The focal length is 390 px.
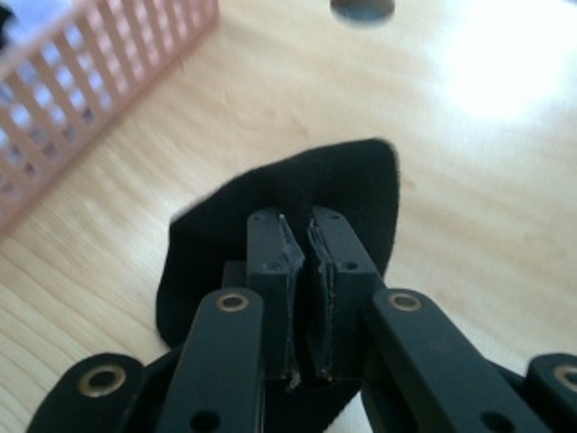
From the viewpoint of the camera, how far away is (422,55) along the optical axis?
0.922ft

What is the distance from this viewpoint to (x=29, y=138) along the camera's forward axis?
0.630 ft

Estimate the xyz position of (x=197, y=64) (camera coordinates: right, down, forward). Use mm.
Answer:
(-64, -107, 272)

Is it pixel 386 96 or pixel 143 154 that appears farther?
pixel 386 96

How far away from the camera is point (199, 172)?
9.20 inches

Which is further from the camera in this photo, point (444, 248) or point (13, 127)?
point (444, 248)

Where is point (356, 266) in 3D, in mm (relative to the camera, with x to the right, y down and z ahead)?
(13, 10, 79)

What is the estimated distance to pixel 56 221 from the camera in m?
0.216

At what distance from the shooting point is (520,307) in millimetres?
206

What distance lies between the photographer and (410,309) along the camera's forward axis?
0.229 ft

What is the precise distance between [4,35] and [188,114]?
13.4 centimetres

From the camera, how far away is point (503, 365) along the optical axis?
0.194 meters

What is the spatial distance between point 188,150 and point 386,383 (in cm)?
20.1

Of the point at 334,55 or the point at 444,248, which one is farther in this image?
the point at 334,55

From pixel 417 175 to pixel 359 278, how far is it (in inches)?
6.96

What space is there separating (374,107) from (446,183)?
6.7cm

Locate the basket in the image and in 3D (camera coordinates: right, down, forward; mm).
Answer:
[13, 136], at (-136, -40, 183)

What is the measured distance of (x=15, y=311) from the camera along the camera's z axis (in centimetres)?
19.3
